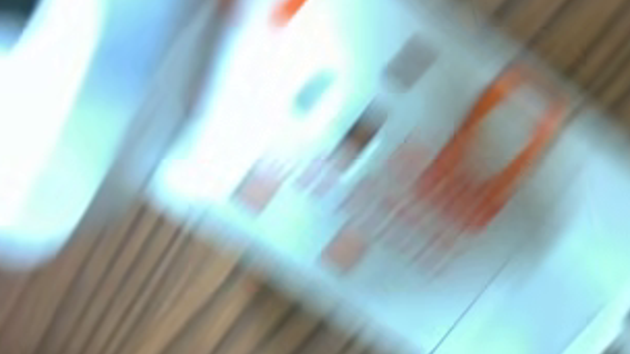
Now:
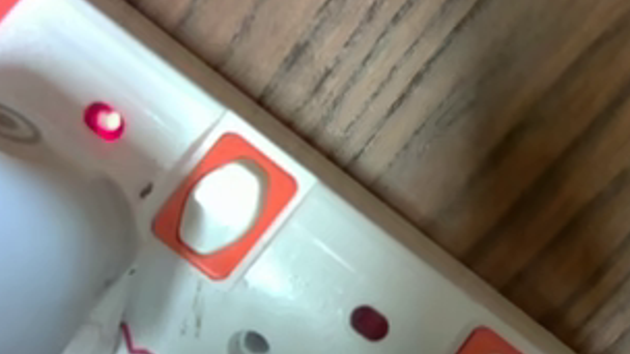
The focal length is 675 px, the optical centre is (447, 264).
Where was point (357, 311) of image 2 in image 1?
[391, 62]
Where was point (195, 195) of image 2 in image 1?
out of view
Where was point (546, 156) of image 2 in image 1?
out of view
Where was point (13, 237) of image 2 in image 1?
out of view
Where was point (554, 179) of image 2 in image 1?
out of view
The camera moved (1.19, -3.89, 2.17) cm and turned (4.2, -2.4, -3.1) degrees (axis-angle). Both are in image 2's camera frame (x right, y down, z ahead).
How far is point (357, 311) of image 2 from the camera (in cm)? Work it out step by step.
In image 1: (391, 62)
Lens distortion: small
With the camera's turn undone = (391, 62) rotated by (-4.2, 2.4, 3.1) degrees = (430, 113)
Parallax in y = 113 - 311 = -198 px
Pixels from centre = 113 - 264 = -151 px
Depth = (focal length × move down - pixels from centre × move ahead) / parallax = (675 × (-3.89) - (-151) × 2.17) / (-198) = (-2625.75 - (-327.67)) / (-198) = -2298.08 / (-198) = 11.6 cm
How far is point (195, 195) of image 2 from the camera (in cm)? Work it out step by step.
In image 1: out of view, so can't triangulate
Estimated depth ≈ 11.2 cm
